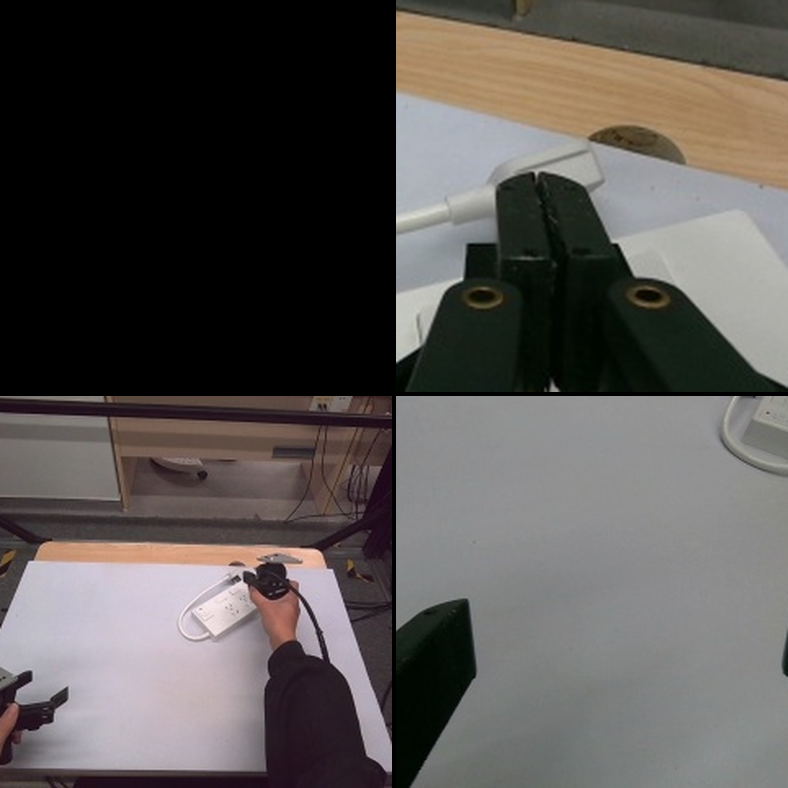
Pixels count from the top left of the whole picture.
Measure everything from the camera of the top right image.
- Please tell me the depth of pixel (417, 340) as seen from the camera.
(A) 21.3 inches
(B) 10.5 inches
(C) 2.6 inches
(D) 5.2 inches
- D
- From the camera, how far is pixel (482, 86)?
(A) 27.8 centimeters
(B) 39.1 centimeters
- A
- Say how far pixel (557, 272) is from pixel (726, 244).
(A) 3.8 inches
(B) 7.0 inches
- A
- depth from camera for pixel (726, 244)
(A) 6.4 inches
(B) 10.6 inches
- A
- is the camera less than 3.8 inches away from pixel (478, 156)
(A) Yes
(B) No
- B
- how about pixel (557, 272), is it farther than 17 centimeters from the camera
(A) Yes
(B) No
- B
